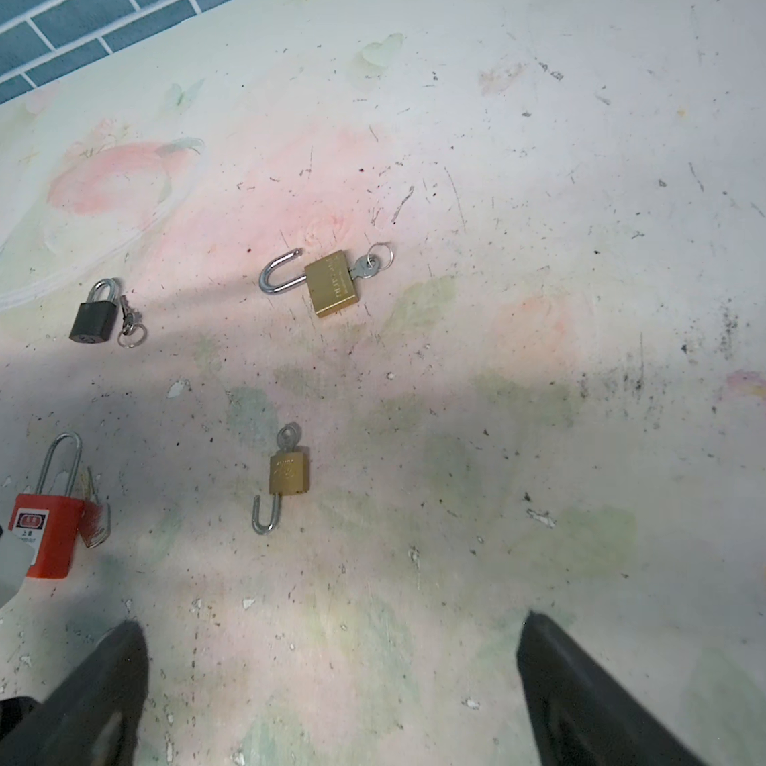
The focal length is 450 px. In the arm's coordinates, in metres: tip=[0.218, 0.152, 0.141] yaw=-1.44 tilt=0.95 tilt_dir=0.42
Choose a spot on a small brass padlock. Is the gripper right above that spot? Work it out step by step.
Small brass padlock: pixel (289, 472)
Where the gripper would land: (431, 620)
Offset right in the image ≈ -0.067 m
Offset up in the image ≈ 0.066 m
Image right, in the arm's axes = (cos(yaw), sin(yaw)) = (cos(-1.44), sin(-1.44)) = (0.130, -0.991)
Image up, in the arm's axes = (-sin(yaw), cos(yaw)) = (0.991, 0.130)
Move = offset right × image right + offset up × image up = -0.067 × (0.130, -0.991) + 0.066 × (0.991, 0.130) = (0.057, 0.075) m
Goal = tip + move = (0.218, 0.152) + (0.057, 0.075) = (0.275, 0.227) m
Distance to move = √(0.057² + 0.075²) = 0.094 m
Lined up (within 0.02 m)? 0.094 ≥ 0.02, so no
